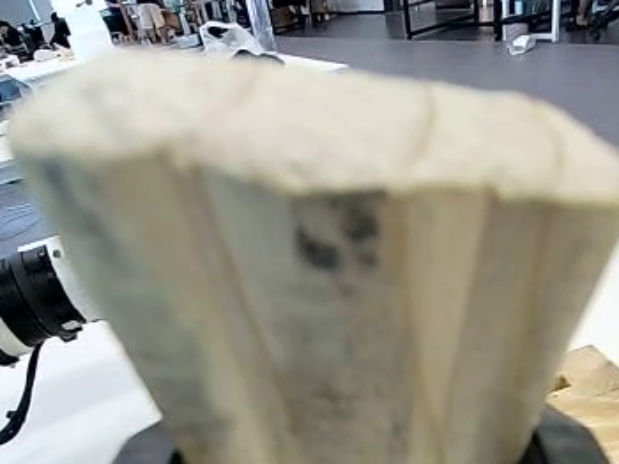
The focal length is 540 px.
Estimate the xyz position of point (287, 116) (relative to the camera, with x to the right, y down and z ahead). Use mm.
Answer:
(-2, -10, 51)

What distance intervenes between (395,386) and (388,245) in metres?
0.017

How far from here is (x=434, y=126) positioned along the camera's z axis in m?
0.051

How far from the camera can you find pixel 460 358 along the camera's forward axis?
0.180 ft

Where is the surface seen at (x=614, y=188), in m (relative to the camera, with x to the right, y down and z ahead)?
(0.028, -0.004, 0.048)

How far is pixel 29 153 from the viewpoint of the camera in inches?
1.96

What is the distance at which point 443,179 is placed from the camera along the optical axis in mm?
47

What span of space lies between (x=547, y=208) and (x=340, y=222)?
19 millimetres

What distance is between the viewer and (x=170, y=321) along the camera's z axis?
0.057m

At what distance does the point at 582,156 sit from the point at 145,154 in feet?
0.126

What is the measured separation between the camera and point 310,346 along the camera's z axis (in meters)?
0.055

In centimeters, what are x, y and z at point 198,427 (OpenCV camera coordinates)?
(-1.3, 2.3, 6.1)

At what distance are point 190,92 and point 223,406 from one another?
0.105 feet

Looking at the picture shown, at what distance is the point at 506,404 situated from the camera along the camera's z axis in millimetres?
57

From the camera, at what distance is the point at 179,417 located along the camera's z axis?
6.1 cm

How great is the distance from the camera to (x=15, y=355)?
369mm
